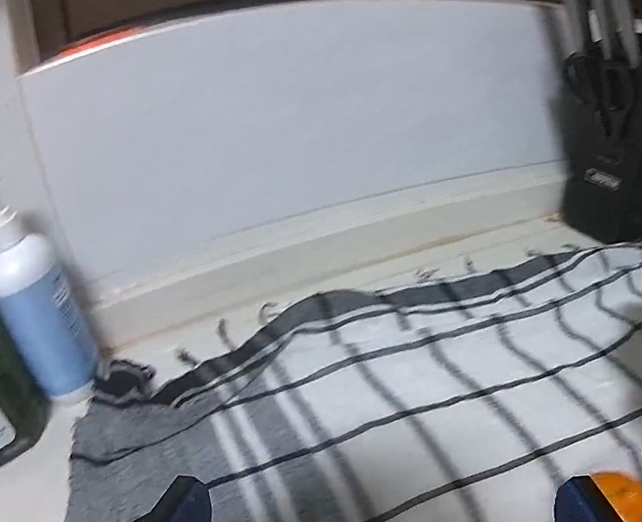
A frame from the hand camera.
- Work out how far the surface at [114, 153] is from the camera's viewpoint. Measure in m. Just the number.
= 0.361
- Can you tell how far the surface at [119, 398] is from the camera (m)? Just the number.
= 0.325
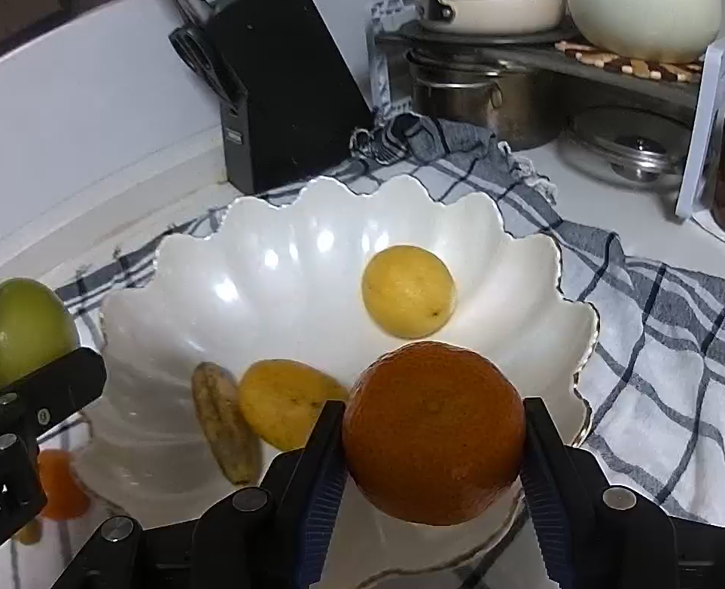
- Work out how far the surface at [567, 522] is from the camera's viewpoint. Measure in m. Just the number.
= 0.066
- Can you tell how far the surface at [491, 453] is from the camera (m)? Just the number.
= 0.091
